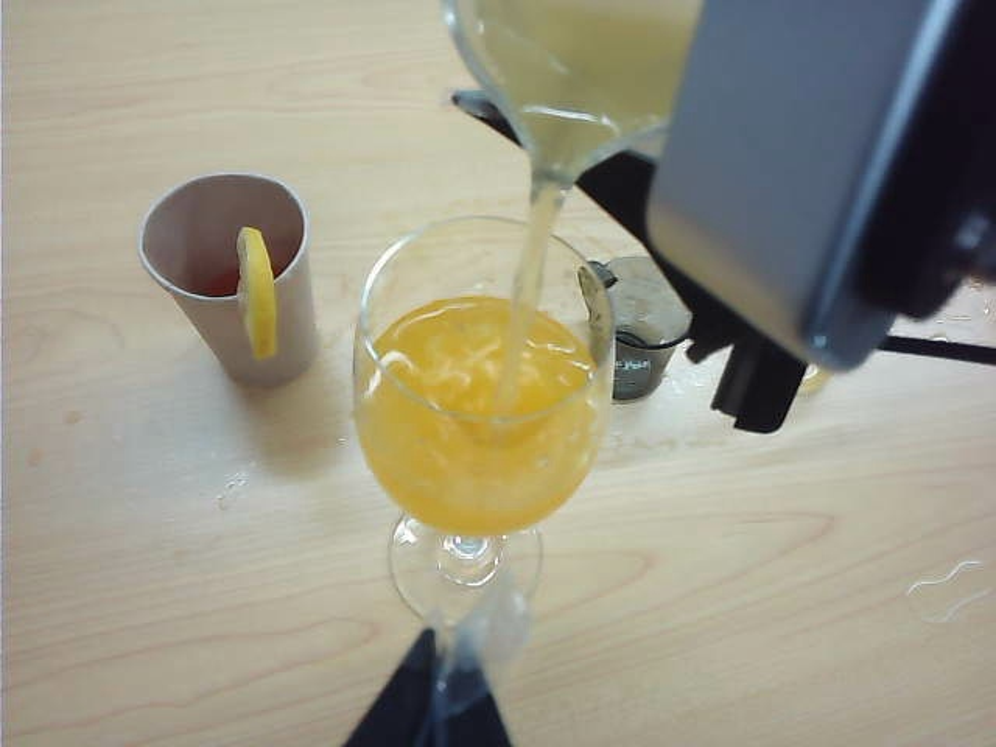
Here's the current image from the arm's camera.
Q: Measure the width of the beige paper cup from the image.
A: 2.7 inches
